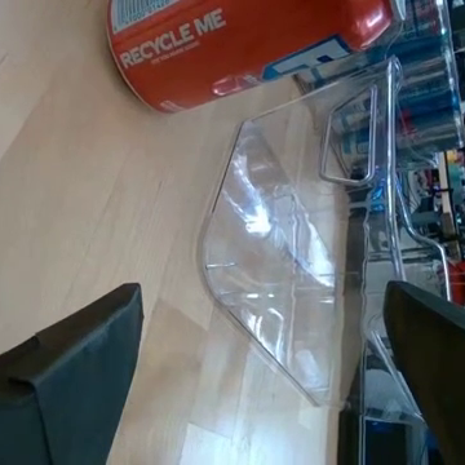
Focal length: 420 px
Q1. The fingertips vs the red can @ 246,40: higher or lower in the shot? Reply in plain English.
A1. In the shot, the fingertips appear lower than the red can @ 246,40.

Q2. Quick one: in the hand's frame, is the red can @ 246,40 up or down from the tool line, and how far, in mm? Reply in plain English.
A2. In the gripper's frame, the red can @ 246,40 sits relative to its pointing line, up or down, at 68mm up.

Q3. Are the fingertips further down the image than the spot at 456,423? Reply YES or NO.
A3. NO.

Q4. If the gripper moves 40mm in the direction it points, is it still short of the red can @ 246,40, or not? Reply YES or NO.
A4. YES

